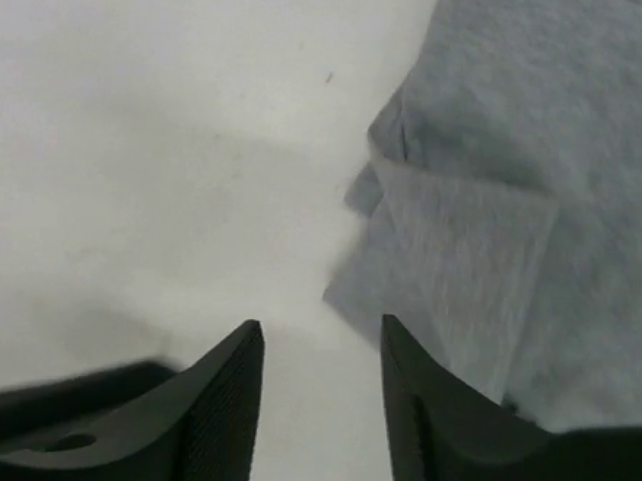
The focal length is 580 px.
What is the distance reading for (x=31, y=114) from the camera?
1.376 ft

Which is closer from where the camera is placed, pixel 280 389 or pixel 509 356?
pixel 509 356

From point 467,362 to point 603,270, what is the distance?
2.67 inches

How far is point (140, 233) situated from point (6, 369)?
0.741 feet

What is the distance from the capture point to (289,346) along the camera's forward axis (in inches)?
12.45

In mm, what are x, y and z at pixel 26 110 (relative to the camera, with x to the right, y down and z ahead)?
(-213, -95, 422)

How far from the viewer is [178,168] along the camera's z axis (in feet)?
1.13

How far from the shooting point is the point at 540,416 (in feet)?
0.74

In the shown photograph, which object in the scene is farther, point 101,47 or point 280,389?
point 101,47

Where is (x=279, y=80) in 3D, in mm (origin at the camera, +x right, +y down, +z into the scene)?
(-21, -82, 296)

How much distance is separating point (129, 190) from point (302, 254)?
0.453ft

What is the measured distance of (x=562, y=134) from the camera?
0.21 meters

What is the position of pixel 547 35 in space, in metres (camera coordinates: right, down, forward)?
(0.082, -0.074, 0.205)

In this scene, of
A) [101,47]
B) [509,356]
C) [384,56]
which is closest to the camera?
[509,356]

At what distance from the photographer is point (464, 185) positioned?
0.22 m

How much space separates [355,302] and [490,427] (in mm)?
211

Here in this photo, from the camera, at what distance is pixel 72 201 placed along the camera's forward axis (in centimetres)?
40.6

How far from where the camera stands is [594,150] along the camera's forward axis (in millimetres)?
202

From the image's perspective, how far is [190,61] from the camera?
1.077ft

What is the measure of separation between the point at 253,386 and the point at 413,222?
0.450 ft

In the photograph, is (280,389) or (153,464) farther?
(280,389)

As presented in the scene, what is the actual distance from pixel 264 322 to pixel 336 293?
5.3 centimetres

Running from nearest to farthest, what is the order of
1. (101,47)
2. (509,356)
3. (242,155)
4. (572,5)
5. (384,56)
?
1. (572,5)
2. (509,356)
3. (384,56)
4. (242,155)
5. (101,47)
